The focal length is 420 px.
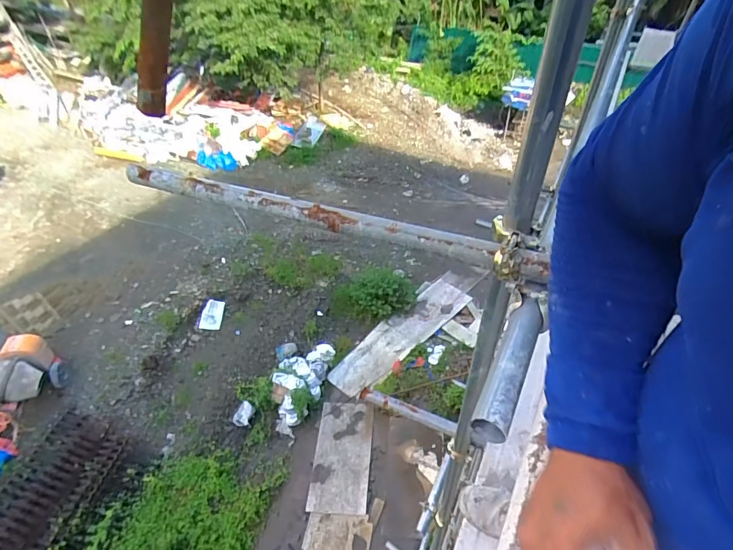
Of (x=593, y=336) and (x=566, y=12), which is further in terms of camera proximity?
(x=566, y=12)

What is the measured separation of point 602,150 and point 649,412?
0.209 metres

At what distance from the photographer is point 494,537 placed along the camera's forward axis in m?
1.143

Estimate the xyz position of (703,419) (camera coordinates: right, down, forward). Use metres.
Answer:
(0.206, 0.088, 0.259)

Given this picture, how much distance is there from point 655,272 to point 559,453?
0.169 m

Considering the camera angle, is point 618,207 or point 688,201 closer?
point 688,201

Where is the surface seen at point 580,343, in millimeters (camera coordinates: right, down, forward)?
(186, 60, 370)

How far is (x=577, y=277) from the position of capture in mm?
381

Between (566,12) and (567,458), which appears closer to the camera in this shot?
(567,458)

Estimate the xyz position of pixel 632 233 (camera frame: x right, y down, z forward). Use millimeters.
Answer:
(216, -34, 345)

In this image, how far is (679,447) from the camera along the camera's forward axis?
0.291 m

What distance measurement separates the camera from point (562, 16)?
0.530m

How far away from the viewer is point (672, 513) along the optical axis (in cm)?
31.2

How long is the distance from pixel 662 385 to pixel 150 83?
0.922 metres

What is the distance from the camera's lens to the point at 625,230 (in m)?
0.348

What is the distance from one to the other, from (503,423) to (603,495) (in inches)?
8.84

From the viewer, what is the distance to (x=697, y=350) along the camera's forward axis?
25.3cm

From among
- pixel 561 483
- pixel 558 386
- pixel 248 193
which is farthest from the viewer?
pixel 248 193

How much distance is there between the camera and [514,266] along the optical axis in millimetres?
701

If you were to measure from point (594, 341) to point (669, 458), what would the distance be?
9.7cm

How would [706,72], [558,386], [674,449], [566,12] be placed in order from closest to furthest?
[706,72] → [674,449] → [558,386] → [566,12]

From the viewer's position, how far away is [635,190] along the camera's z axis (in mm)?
329

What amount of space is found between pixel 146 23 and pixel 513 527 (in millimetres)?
886
